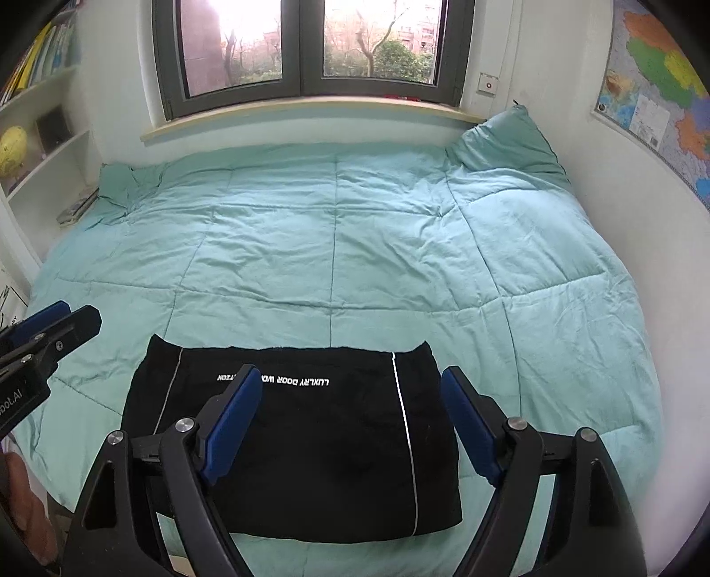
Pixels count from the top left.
closest to cam between the surface at (531, 365) and the surface at (472, 333)?
the surface at (531, 365)
Which is the closer of the two, the surface at (324, 86) or the surface at (391, 344)?
the surface at (391, 344)
So which is further, the surface at (488, 230) or the surface at (380, 506)?
the surface at (488, 230)
Estimate the distance from the camera to the surface at (523, 119).
552 millimeters
dist the surface at (472, 333) to the surface at (380, 506)?
344 millimeters
